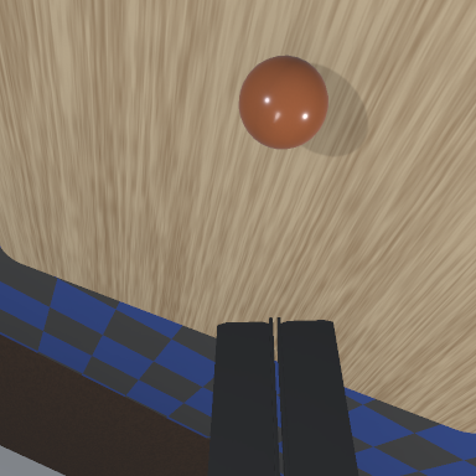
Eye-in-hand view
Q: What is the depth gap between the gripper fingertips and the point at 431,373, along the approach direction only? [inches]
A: around 3.8 in
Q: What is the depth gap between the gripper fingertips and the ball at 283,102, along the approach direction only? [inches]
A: around 3.9 in
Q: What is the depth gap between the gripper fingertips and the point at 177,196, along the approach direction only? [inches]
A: around 6.0 in
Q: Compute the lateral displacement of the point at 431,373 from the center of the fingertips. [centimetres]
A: right 13.2 cm
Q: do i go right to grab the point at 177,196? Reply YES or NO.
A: NO
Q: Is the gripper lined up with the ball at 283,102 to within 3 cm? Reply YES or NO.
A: YES
